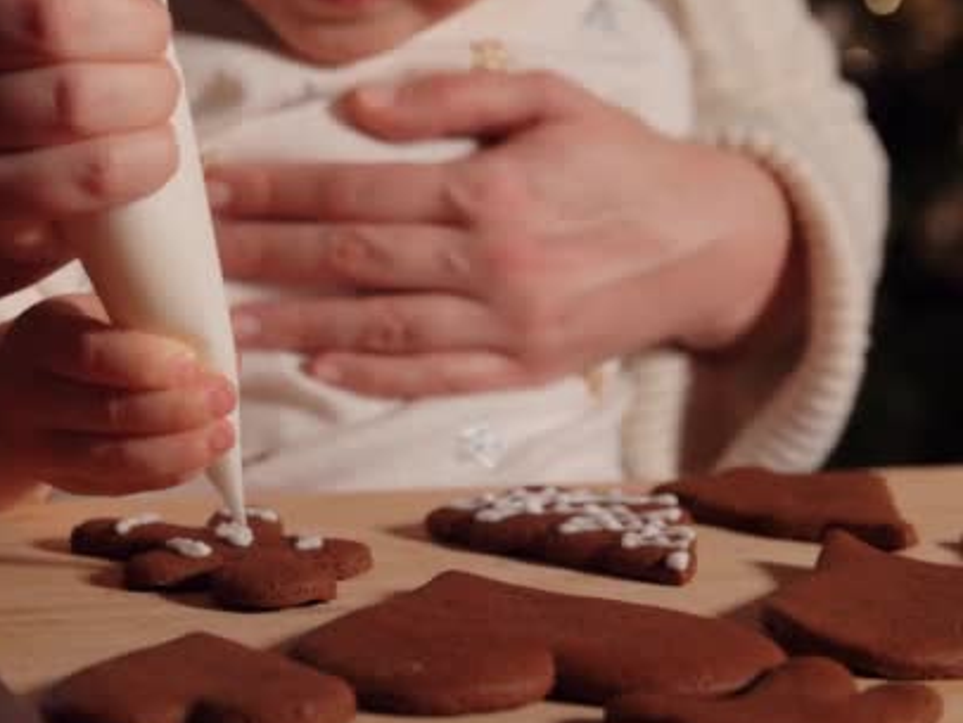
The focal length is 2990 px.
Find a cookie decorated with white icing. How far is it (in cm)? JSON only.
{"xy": [226, 558], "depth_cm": 74.5}
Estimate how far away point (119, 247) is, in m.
0.705
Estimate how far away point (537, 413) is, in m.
1.005
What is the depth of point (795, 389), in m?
1.081
